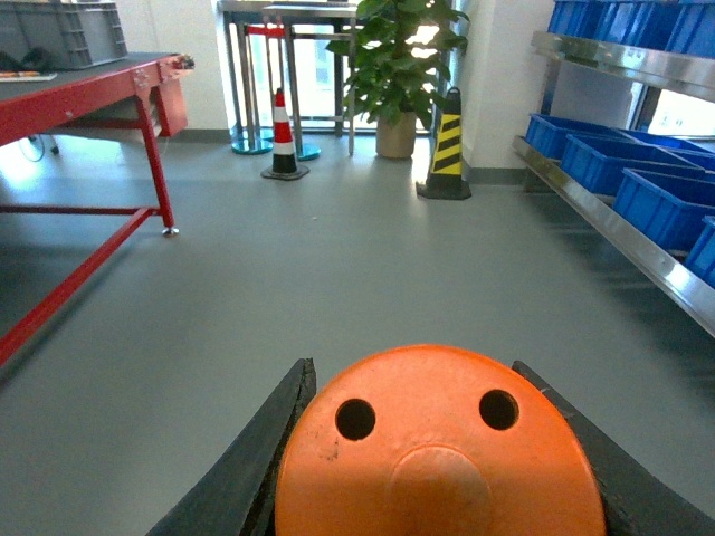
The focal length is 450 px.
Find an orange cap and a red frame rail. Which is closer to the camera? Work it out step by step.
Orange cap: pixel (428, 440), depth ~ 6.4 cm
Red frame rail: pixel (145, 78), depth ~ 201.5 cm
Comparison: 6.4 < 201.5
Closer: orange cap
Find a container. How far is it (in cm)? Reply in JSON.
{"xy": [666, 207], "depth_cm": 163.4}
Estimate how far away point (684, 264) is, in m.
1.535
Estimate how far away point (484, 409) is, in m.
0.068
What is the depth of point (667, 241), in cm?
162.0
